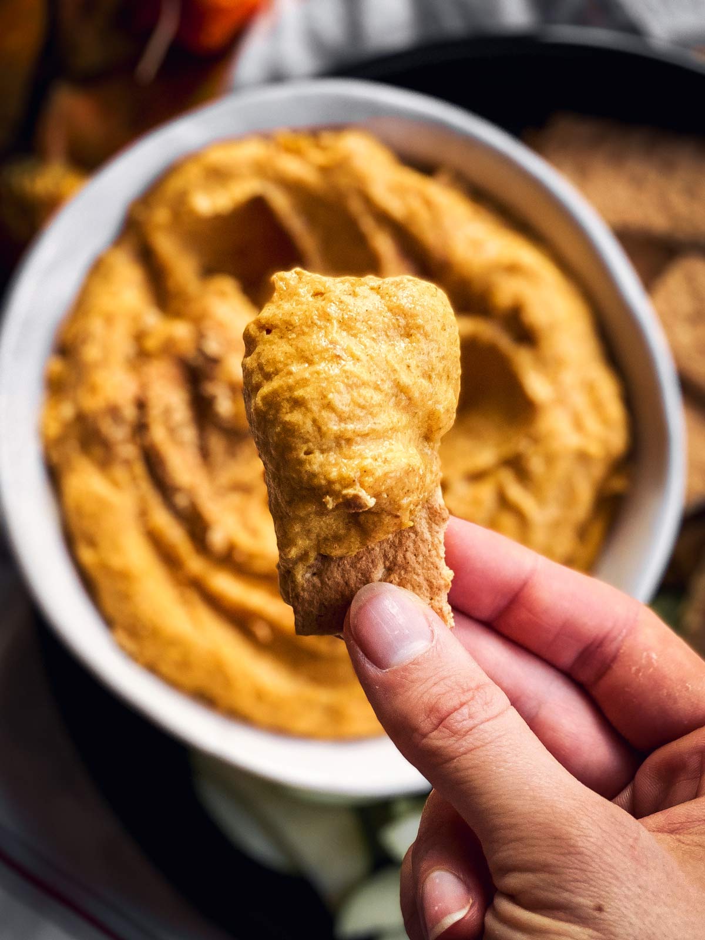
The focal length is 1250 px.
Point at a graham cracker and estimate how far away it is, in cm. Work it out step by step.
Pixel: (369, 566)
Endpoints: (292, 606), (443, 545)
Size in the image = sqrt((443 - 292)^2 + (606 - 545)^2) = 163 px
Actual size: about 3.1 cm
Distance = focal length * actual size / size in the image = 1250 * 3.1 / 163 = 23.8 cm
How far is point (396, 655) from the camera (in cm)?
22.5
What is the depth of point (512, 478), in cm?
35.1
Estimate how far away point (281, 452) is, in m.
0.221
